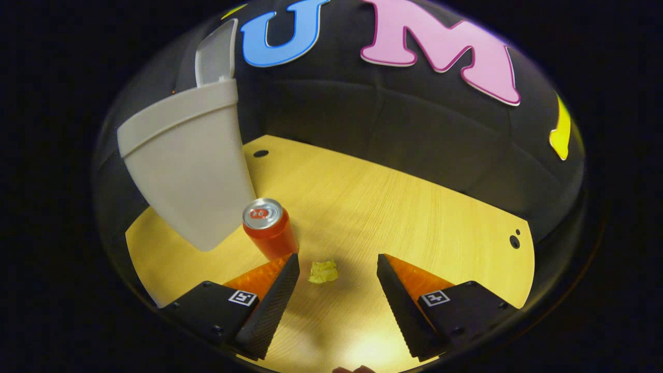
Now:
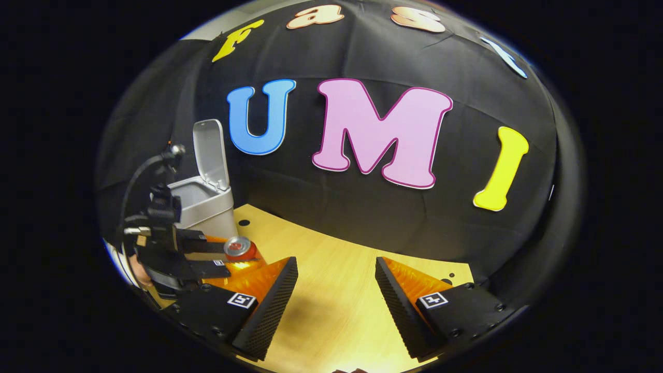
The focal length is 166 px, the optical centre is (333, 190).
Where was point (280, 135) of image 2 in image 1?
[313, 37]
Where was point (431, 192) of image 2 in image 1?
[515, 113]
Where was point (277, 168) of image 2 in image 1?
[308, 75]
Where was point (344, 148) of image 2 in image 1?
[407, 43]
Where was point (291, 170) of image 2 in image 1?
[329, 75]
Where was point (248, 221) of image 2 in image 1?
[266, 152]
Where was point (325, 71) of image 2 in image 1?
out of view
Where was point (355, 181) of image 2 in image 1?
[424, 79]
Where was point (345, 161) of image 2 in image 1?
[410, 55]
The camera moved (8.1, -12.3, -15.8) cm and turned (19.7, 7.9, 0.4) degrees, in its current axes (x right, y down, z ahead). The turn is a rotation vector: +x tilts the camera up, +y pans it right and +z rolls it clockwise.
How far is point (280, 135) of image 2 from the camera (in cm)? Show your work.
Same point in image 1: (313, 37)
Lens distortion: too large to triangulate
Depth by eye ≈ 49.3 cm
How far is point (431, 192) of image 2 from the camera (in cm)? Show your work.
Same point in image 1: (515, 113)
Lens distortion: too large to triangulate
Depth by eye ≈ 39.1 cm
